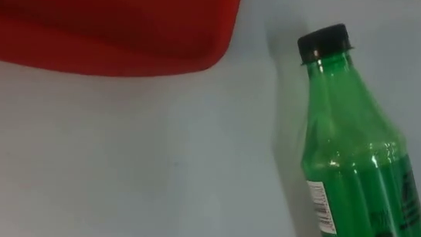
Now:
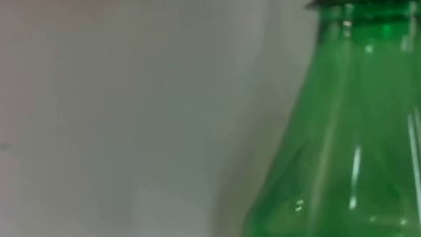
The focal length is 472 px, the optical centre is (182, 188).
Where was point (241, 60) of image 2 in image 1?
[273, 94]
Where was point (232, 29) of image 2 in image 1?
[266, 82]
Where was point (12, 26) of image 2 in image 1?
[171, 106]
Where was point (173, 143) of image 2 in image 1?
[253, 140]
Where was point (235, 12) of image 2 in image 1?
[265, 74]
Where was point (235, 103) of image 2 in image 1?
[276, 114]
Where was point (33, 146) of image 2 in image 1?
[190, 159]
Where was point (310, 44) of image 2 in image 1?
[302, 79]
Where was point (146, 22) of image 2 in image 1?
[228, 89]
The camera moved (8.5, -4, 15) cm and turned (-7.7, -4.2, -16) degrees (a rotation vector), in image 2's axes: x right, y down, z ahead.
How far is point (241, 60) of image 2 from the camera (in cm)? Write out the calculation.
Same point in image 1: (273, 94)
Lens distortion: small
Without the rotation = (273, 94) rotated by (7.7, 4.2, 16) degrees = (346, 60)
Disparity in x = 346 - 241 = 105 px
Pixels from centre = 346 - 182 = 164 px
Depth = (focal length · move right - pixels from centre · move ahead) / disparity = (472 · 8.5 - 164 · 15) / 105 = (4012 - 2460) / 105 = 1552 / 105 = 14.8 cm
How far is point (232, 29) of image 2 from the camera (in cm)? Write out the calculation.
Same point in image 1: (266, 82)
Lens distortion: small
Without the rotation = (266, 82) rotated by (7.7, 4.2, 16) degrees = (342, 45)
Disparity in x = 342 - 232 = 110 px
Pixels from centre = 342 - 182 = 160 px
Depth = (focal length · move right - pixels from centre · move ahead) / disparity = (472 · 8.5 - 160 · 15) / 110 = (4012 - 2400) / 110 = 1612 / 110 = 14.7 cm
